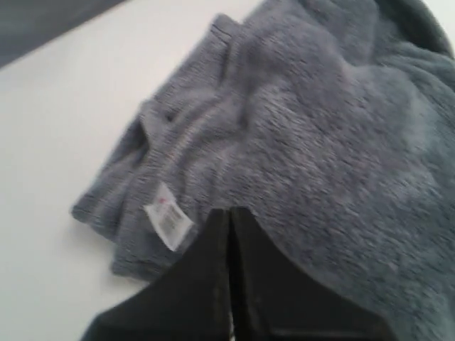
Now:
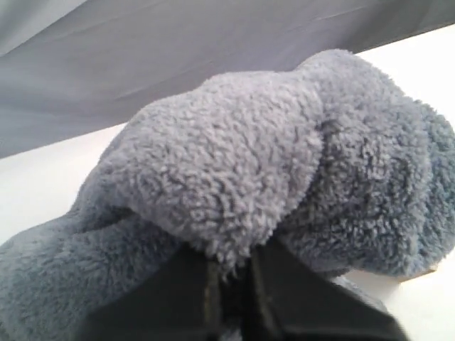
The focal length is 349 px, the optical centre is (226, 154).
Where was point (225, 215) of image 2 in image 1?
moved
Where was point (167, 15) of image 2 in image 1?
out of view
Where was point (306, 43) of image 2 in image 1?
out of view
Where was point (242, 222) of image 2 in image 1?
moved
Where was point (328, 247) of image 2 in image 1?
moved
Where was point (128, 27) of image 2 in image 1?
out of view
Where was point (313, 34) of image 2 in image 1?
out of view
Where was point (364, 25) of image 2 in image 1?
out of view
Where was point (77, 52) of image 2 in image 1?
out of view
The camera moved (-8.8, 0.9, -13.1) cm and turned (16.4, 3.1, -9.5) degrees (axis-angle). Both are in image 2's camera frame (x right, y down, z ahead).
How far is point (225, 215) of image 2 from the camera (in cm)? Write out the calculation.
Same point in image 1: it moved, so can't triangulate
Estimated depth ≈ 8.7 cm
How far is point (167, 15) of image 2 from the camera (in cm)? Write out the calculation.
Same point in image 1: out of view, so can't triangulate
Estimated depth ≈ 86.6 cm
